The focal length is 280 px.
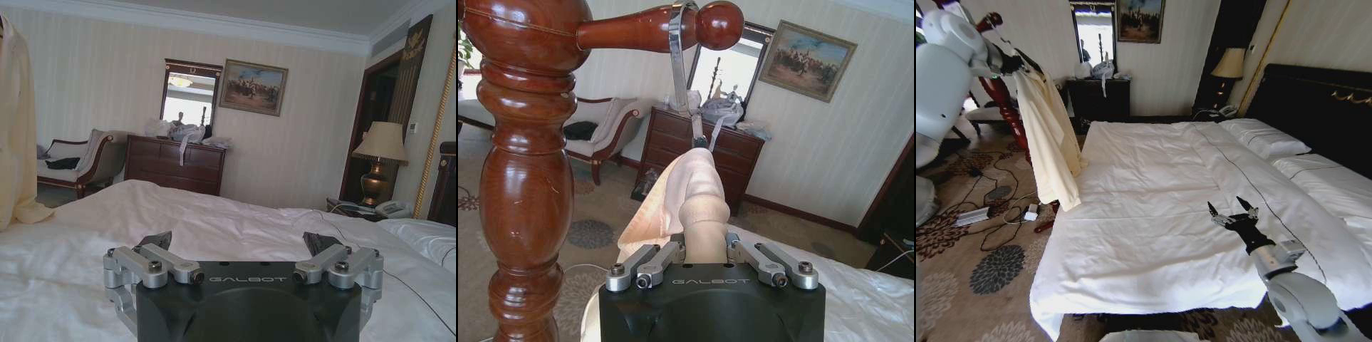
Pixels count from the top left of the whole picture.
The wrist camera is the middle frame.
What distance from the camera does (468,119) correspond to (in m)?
2.762

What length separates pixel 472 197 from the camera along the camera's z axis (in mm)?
2120

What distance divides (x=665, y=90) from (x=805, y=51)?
5.092 ft

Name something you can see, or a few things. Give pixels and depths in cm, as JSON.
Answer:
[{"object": "dark-red coat stand", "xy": [526, 171], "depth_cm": 23.5}, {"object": "armchair", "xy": [605, 131], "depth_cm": 272.1}]

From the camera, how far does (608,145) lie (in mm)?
2705

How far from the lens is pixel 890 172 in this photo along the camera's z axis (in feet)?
10.496

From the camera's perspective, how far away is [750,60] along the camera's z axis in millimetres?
2970

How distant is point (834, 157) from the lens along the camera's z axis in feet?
10.701

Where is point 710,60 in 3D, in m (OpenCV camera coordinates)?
(0.240, -1.229, 3.012)

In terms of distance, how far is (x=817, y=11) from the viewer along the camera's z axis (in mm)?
2790

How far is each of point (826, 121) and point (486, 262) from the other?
10.882 feet

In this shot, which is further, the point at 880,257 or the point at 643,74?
the point at 643,74

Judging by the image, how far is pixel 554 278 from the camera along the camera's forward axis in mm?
318

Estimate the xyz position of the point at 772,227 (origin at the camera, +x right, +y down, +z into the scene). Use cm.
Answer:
(93.8, 58.1, 309.6)

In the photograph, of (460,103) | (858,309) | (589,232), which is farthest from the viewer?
(460,103)

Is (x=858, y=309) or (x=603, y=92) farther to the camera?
(x=603, y=92)

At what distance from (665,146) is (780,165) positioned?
1429 millimetres

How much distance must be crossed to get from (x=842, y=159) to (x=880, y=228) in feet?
3.072
